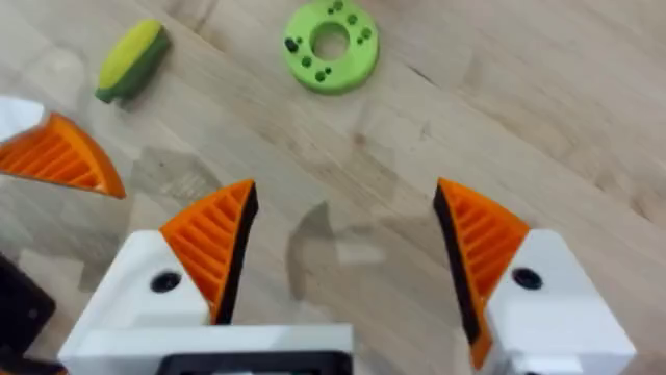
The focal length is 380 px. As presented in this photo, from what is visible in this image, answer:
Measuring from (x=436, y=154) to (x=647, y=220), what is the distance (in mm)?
190

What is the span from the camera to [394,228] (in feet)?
1.14

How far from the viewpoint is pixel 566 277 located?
0.385 feet

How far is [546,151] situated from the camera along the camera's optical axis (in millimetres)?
345

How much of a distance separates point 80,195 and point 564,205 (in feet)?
1.50

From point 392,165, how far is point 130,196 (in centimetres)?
25.6

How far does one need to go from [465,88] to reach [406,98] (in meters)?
0.06

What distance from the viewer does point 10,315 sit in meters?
0.35

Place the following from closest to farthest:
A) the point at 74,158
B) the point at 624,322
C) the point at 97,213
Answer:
the point at 74,158
the point at 624,322
the point at 97,213

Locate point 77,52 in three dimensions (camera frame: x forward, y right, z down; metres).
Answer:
(0.392, -0.268, -0.134)

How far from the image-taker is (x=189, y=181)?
14.51 inches

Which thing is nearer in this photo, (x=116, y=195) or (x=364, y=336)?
(x=116, y=195)

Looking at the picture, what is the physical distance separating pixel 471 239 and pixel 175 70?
34.6 centimetres

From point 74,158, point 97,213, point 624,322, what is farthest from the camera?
point 97,213

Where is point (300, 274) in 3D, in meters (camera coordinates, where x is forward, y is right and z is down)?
(0.350, -0.034, 0.085)

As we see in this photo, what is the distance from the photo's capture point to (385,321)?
0.34 meters

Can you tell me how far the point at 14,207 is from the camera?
0.38 m

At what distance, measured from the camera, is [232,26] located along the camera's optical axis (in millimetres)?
381

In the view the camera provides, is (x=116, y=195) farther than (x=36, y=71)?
No

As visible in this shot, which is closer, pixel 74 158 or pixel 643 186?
pixel 74 158

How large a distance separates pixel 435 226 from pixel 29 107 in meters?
0.30

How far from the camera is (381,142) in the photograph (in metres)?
0.36

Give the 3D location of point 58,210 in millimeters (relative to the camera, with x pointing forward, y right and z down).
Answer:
(377, -276, 29)
